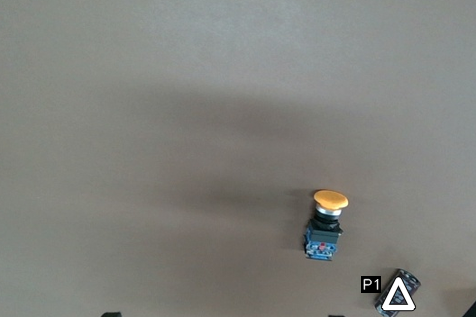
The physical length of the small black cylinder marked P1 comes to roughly 0.065 metres.
